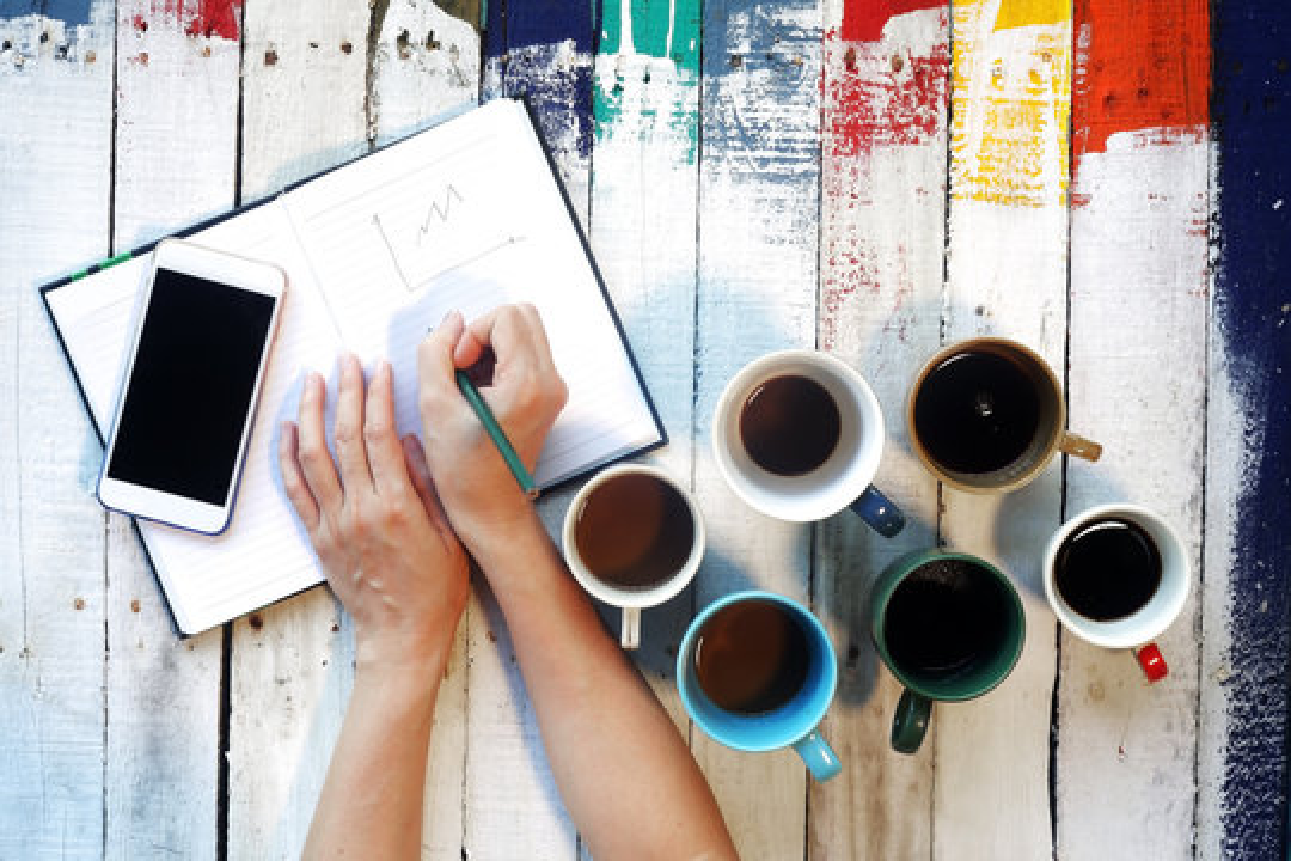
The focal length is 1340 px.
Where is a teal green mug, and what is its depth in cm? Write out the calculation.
Location: (943, 632)
Opposite edges: (909, 752), (964, 553)
Apparent size = √((964 - 909)² + (752 - 553)²) = 206 px
True size ≈ 11.2 cm
Depth = focal length × true size / apparent size = 1340 × 11.2 / 206 = 72.9 cm
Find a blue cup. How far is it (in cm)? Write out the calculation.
Location: (778, 699)
Opposite edges: (708, 606), (833, 776)
Apparent size = √((833 - 708)² + (776 - 606)²) = 211 px
True size ≈ 11.3 cm
Depth = focal length × true size / apparent size = 1340 × 11.3 / 211 = 71.8 cm
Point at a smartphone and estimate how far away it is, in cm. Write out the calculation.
Location: (192, 386)
Opposite edges: (158, 520), (223, 252)
Apparent size = √((223 - 158)² + (520 - 252)²) = 276 px
True size ≈ 15.4 cm
Depth = focal length × true size / apparent size = 1340 × 15.4 / 276 = 74.8 cm
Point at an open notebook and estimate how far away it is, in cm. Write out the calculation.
Location: (376, 307)
Opposite edges: (99, 431), (572, 216)
Apparent size = √((572 - 99)² + (431 - 216)²) = 520 px
True size ≈ 29.4 cm
Depth = focal length × true size / apparent size = 1340 × 29.4 / 520 = 75.8 cm
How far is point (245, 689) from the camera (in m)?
0.774
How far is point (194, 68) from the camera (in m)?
0.768
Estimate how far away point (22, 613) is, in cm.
77.3
